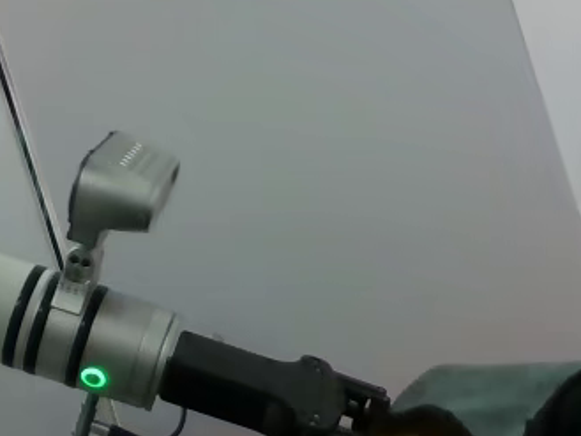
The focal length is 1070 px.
From the lens, the spot at pixel (170,216) is about 77 cm away.
The distance between the lens and the spot at pixel (385,248) is 81 cm.
From where the picture was taken, the spot at pixel (528,120) is about 87 cm away.
The camera sees the spot at pixel (491,168) at a depth of 85 cm.
The distance from the camera to the spot at pixel (117,251) is 75 cm.
Seen from the camera, the spot at pixel (131,0) lies at a depth of 79 cm.
